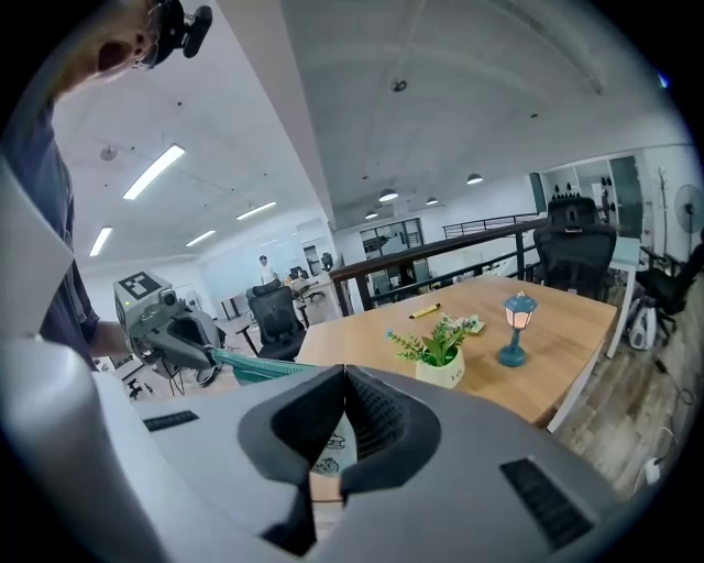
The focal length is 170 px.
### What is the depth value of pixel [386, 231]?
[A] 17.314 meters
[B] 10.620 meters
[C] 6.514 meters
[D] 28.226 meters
[C] 6.514 meters

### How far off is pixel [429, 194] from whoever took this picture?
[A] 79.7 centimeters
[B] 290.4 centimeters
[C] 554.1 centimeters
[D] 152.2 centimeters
[C] 554.1 centimeters

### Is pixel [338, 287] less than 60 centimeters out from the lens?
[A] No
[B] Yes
[A] No

